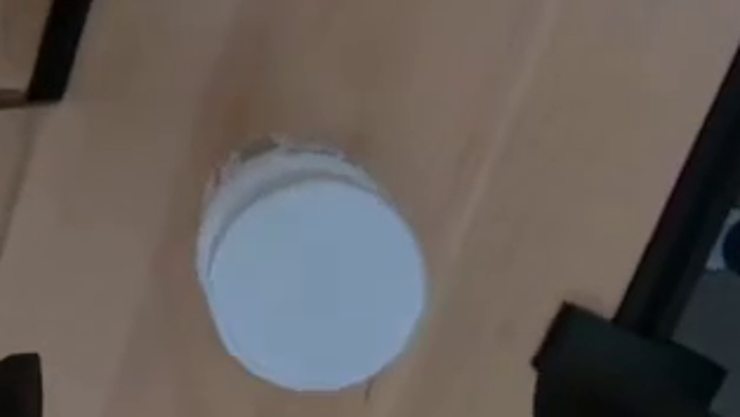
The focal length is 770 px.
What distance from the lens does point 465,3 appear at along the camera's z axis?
245mm

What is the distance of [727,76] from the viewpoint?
0.873 ft

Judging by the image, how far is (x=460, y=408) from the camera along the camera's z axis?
0.27 meters

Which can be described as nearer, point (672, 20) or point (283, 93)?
point (283, 93)

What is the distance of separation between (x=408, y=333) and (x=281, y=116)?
0.344 feet

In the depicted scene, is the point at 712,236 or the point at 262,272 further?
the point at 712,236

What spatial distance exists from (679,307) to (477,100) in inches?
3.95

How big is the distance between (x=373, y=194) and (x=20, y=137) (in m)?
0.13

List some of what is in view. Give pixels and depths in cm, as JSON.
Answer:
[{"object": "white-capped bottle", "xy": [314, 272], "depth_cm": 15.1}]

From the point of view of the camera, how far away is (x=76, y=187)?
0.750ft

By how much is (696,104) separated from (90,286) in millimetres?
202

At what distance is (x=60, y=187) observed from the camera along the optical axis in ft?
0.75

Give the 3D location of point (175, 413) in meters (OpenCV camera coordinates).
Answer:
(-0.065, 0.069, 0.247)

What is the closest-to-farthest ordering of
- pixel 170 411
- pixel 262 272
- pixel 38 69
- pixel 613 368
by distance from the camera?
pixel 262 272 → pixel 38 69 → pixel 170 411 → pixel 613 368

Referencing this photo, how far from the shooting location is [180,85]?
0.23 m

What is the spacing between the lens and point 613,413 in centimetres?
9.3

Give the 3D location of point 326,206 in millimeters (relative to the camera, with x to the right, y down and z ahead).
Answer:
(-9, 0, 150)

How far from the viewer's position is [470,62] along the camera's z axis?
24.8cm
